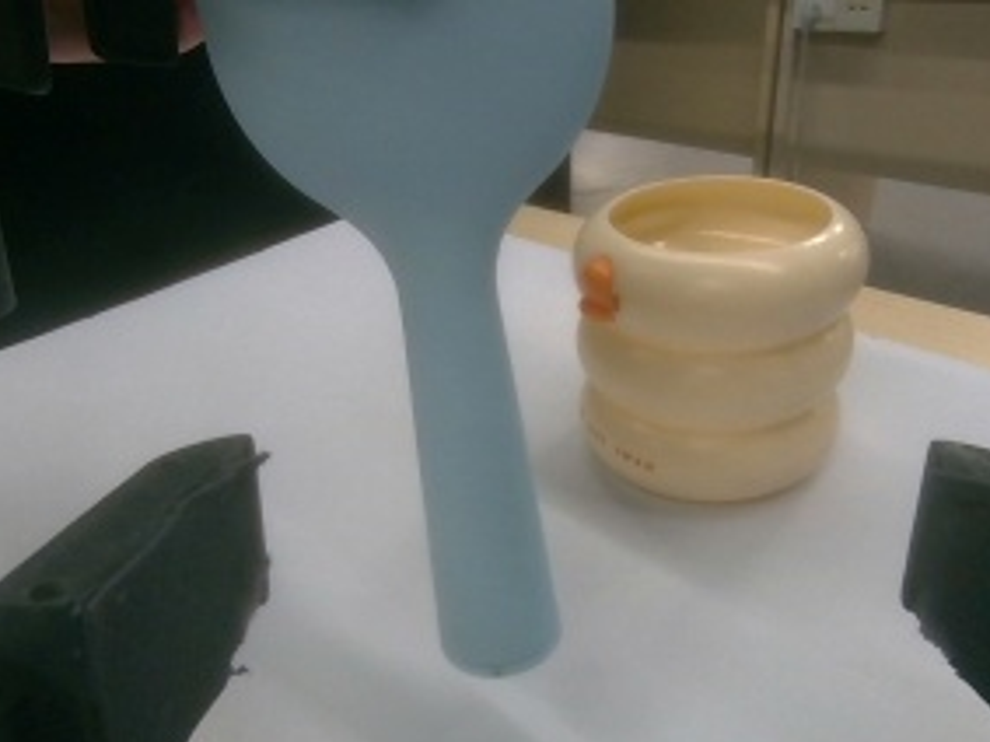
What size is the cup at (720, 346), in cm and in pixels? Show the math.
Physical size ≈ 12.9 cm
Opposite edges: (720, 176), (720, 498)
Apparent size = 498 - 176 = 322 px
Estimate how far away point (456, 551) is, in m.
0.17
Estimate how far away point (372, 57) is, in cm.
12.6
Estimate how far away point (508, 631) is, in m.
0.18
